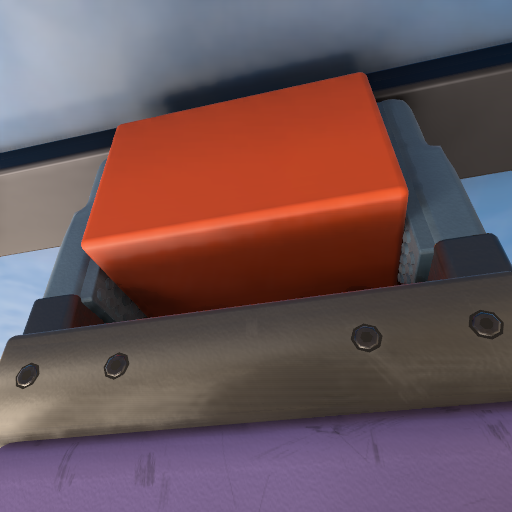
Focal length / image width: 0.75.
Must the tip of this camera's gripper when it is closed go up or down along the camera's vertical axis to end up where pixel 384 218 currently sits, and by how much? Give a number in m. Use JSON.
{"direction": "down", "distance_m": 0.019}

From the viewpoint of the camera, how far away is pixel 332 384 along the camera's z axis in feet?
0.194

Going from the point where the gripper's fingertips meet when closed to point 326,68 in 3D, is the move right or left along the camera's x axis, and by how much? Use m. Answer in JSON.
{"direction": "right", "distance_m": 0.020}

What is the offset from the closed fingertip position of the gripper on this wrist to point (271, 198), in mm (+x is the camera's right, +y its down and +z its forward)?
(3, 14, -49)

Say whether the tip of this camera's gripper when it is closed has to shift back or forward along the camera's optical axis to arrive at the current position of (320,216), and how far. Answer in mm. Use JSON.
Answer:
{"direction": "back", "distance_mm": 50}

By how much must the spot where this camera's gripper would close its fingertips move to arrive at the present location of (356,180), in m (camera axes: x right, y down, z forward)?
(0.020, 0.011, -0.051)

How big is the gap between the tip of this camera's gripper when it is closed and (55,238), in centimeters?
8.4

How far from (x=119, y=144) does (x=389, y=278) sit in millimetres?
78

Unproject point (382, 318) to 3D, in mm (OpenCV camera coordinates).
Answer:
(21, 10, 63)

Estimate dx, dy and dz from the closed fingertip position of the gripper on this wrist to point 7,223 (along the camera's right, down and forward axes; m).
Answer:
(-0.092, 0.014, 0.015)

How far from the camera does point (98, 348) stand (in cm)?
7.2

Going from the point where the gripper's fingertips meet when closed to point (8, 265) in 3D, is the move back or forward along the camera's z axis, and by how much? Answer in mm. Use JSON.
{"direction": "forward", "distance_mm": 57}

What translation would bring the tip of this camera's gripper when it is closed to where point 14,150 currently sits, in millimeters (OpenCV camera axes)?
(-81, -9, 2)

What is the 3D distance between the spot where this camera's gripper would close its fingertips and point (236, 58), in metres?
0.035

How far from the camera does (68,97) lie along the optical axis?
0.386 ft

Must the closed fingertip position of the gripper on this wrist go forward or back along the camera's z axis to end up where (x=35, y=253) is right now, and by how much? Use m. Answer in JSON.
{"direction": "forward", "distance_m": 0.050}

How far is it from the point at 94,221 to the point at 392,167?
0.065 m

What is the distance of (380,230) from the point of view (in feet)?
0.270

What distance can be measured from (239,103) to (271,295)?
5.1 centimetres

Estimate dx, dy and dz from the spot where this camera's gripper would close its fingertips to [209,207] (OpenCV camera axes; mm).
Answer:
(-10, 16, -46)
